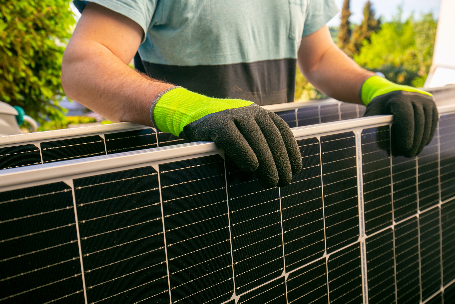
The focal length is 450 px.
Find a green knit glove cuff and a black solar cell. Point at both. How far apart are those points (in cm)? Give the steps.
Green knit glove cuff: at (186, 108), depth ≈ 58.6 cm
Black solar cell: at (253, 229), depth ≈ 55.8 cm
Gap across the image ≈ 17.5 cm
Depth gap = 58.6 − 55.8 = 2.8 cm
Straight-line distance = √(gap across the image² + depth gap²) = √(17.5² + 2.8²) = 17.7 cm
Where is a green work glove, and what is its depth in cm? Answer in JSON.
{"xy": [232, 132], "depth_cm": 51.2}
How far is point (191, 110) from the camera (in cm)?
58.2
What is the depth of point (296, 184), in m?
0.59
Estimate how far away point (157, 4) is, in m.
0.80
